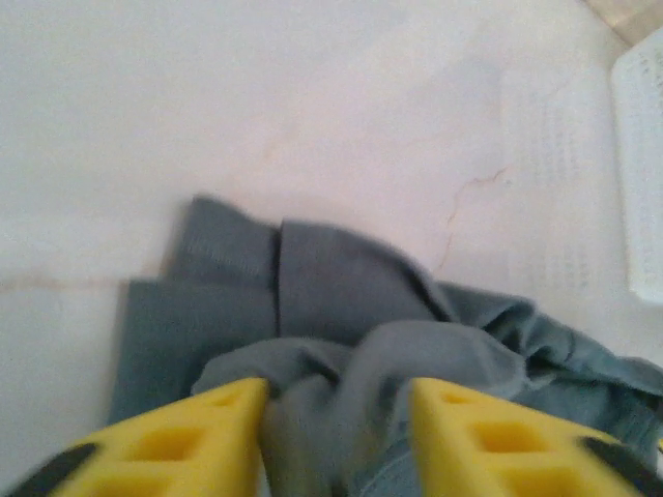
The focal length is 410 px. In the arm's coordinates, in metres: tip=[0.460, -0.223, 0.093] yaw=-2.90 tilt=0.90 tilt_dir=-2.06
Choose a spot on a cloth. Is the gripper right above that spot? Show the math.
Cloth: at (316, 310)
Spot straight below the gripper: (240, 378)
Offset right in the image ≈ 0.041 m
Offset up in the image ≈ 0.023 m
Image right, in the arm's axes = (cos(yaw), sin(yaw)) = (cos(-2.90), sin(-2.90)) = (-0.971, -0.239)
Image up, in the arm's axes = (-sin(yaw), cos(yaw)) = (0.239, -0.971)
Move = offset right × image right + offset up × image up = 0.041 × (-0.971, -0.239) + 0.023 × (0.239, -0.971) = (-0.034, -0.032) m
Goal = tip + move = (0.460, -0.223) + (-0.034, -0.032) = (0.426, -0.255) m
Distance to move = √((-0.034)² + (-0.032)²) = 0.047 m
Lined up (within 0.02 m)? 0.047 ≥ 0.02, so no
